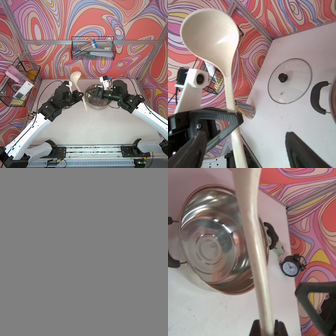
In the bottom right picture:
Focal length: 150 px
Operator: In this picture, how far from the camera is the shiny steel pot seen at (215,244)?
(A) 12.2 inches (B) 7.9 inches (C) 18.8 inches (D) 28.9 inches
Robot: C
Operator: Can you tell how far the spot at pixel (212,185) is from the camera?
(A) 5.0 inches (B) 10.0 inches (C) 14.2 inches (D) 7.1 inches
Robot: C
Operator: the depth at the spot at pixel (250,244)?
(A) 9.8 inches (B) 5.4 inches (C) 2.9 inches
Robot: C
